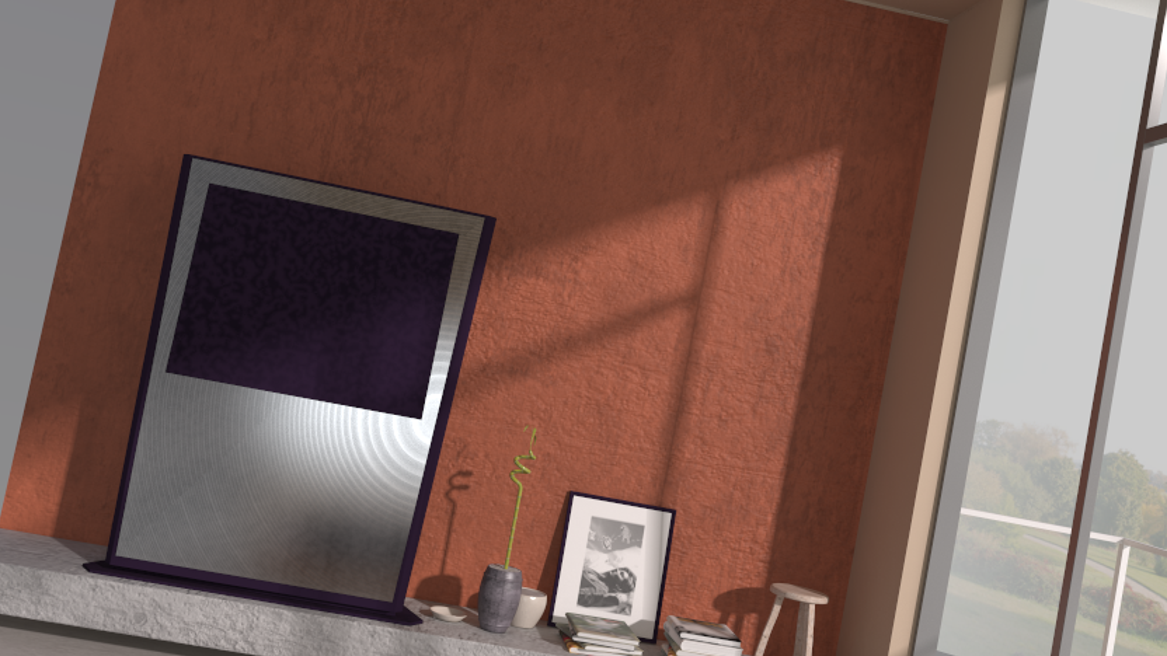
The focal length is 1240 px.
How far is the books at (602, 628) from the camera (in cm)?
488.3
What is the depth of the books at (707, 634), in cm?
491.0
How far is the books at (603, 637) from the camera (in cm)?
487.7
